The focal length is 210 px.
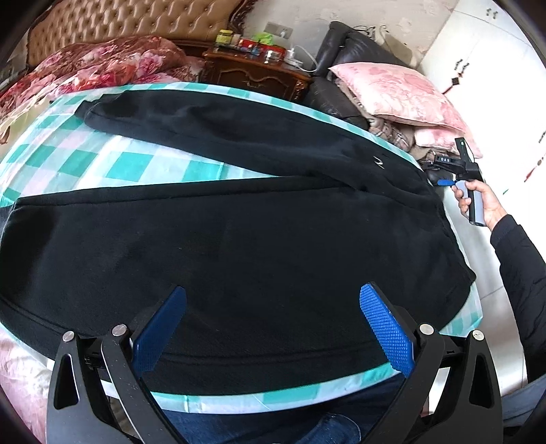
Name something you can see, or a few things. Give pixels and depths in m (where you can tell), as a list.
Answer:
- pink pillow (396, 92): 0.617 m
- dark sleeve (522, 259)
- teal-and-white checked cloth (113, 160): 0.222 m
- tufted headboard (113, 24)
- dark wooden nightstand (256, 75): 0.858 m

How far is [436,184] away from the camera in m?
0.89

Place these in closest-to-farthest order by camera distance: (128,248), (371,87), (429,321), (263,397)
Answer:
1. (263,397)
2. (128,248)
3. (429,321)
4. (371,87)

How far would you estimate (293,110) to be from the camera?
0.47 metres

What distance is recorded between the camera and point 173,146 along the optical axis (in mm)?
261

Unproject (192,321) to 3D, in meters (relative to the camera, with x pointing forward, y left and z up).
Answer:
(0.149, 0.066, -0.078)

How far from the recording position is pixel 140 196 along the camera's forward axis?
196 mm

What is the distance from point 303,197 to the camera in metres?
0.27

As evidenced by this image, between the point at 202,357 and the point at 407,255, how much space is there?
29.6cm

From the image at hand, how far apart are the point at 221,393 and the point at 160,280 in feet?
0.36

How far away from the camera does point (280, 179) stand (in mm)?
270

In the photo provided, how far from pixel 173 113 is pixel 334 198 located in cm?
29.8

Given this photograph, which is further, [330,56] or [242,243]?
[330,56]

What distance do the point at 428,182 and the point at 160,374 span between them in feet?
2.15

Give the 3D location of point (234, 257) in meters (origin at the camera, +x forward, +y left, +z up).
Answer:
(0.193, 0.037, -0.029)

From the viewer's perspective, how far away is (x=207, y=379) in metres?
0.13

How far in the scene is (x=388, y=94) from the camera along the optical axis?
0.62m

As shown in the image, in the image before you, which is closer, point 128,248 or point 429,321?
point 128,248
